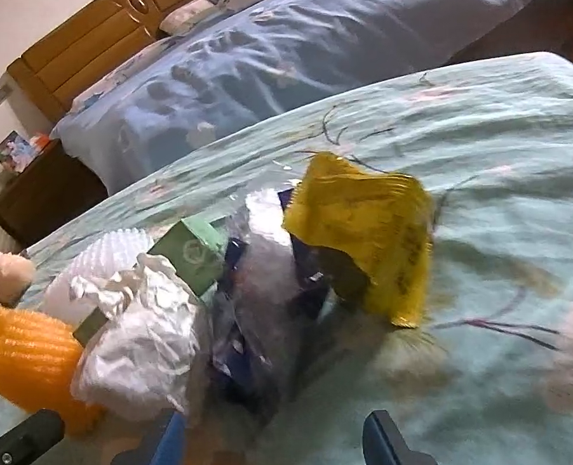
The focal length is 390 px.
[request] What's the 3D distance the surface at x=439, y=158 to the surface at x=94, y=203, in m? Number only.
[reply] 2.192
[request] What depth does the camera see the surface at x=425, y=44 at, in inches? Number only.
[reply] 25.4
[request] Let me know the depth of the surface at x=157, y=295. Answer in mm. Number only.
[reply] 138
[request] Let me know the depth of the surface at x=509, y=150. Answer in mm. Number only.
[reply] 187
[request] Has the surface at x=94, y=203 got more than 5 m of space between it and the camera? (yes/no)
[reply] No.
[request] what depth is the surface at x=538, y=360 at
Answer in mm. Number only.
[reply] 107
